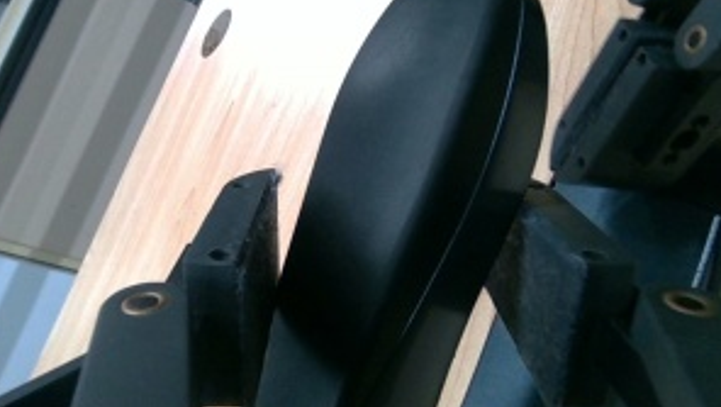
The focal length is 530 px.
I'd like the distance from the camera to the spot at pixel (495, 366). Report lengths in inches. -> 6.1 inches.
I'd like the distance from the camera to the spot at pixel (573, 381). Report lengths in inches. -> 2.9 inches.
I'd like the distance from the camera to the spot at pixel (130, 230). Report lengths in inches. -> 17.6 inches.
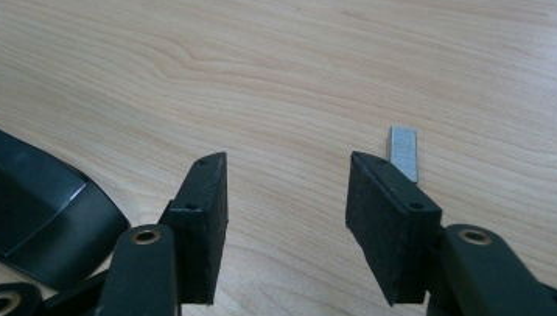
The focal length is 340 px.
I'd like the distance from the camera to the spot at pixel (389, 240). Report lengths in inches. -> 3.1 inches.
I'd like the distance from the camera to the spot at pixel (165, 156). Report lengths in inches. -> 7.0 inches.
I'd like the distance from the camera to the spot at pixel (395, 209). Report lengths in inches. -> 3.0 inches.
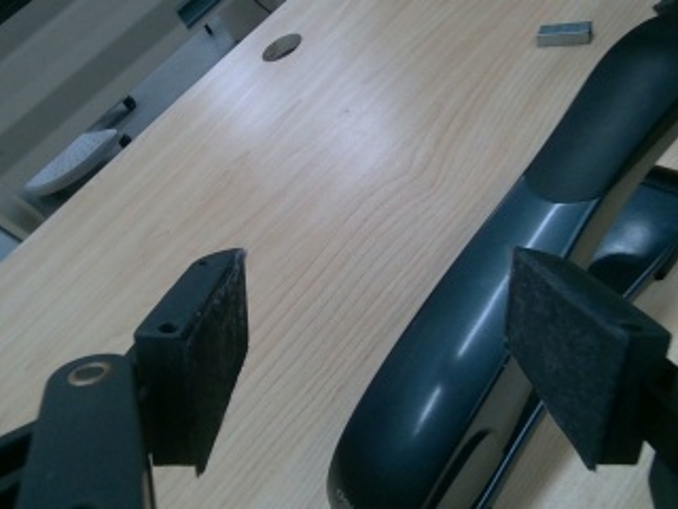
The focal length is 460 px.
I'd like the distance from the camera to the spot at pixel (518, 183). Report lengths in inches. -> 6.4 inches.
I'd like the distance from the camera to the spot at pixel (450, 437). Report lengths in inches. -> 5.6 inches.
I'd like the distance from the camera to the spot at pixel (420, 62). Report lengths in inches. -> 15.2 inches.
